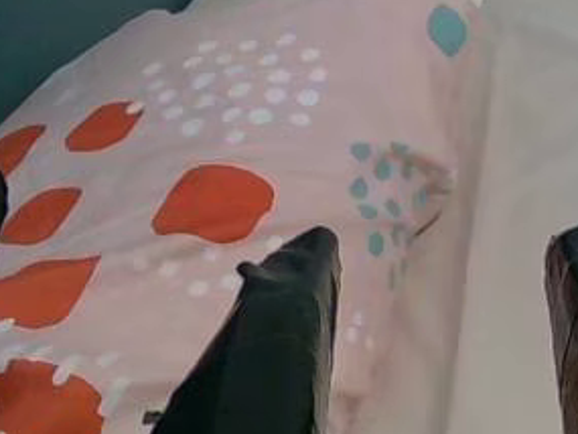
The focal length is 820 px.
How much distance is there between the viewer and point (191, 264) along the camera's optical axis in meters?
0.399

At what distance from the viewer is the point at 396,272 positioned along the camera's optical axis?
475 mm

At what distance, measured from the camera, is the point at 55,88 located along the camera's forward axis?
0.571 metres

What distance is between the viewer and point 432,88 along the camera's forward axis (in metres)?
0.525

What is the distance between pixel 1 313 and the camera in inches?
15.04

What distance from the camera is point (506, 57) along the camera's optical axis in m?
0.689

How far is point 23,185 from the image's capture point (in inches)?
18.35

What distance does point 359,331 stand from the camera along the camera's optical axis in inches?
16.76

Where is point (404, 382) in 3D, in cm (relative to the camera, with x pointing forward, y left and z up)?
(47.6, -6.8, -9.5)

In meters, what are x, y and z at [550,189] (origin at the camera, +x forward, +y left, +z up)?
(0.561, -0.184, 0.019)

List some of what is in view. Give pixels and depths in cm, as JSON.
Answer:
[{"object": "pillow", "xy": [179, 149], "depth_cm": 45.9}]

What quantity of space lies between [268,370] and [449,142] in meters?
0.465

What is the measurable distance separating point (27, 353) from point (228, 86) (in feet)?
0.670

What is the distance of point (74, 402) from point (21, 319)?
54mm

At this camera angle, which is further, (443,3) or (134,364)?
(443,3)

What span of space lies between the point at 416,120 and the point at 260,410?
450 mm

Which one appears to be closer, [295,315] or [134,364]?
[295,315]

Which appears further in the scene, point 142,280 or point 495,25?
point 495,25
